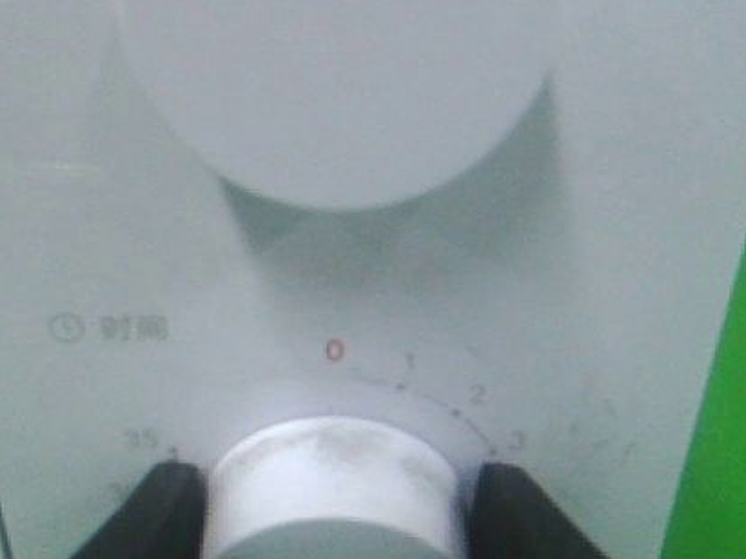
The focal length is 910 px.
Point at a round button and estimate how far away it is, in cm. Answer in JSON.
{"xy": [342, 48], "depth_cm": 7.7}
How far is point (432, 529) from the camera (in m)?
0.109
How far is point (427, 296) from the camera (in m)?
0.108
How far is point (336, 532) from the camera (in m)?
0.106
